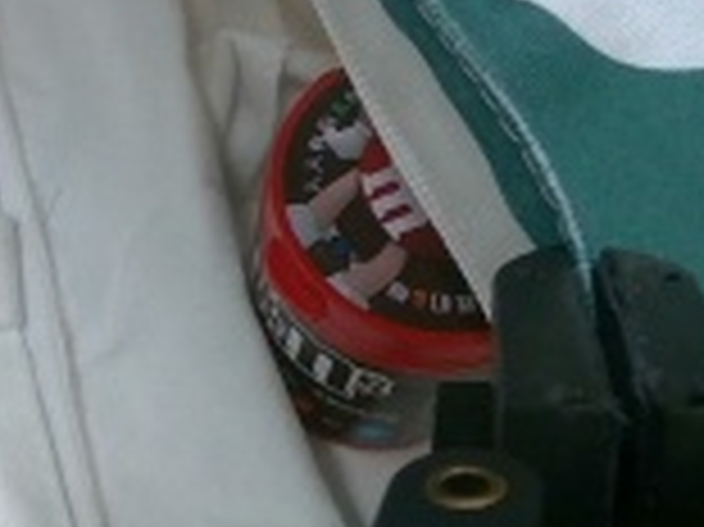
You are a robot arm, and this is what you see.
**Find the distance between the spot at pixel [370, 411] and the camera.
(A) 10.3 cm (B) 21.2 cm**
B

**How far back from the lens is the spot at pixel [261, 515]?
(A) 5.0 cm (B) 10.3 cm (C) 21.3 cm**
C

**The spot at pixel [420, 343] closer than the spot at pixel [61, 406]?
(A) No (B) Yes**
B

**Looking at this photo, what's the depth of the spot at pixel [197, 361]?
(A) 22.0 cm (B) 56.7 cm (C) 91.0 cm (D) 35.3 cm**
A

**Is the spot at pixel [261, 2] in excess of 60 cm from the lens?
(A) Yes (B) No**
B

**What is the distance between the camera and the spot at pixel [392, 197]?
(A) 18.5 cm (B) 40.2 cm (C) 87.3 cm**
A

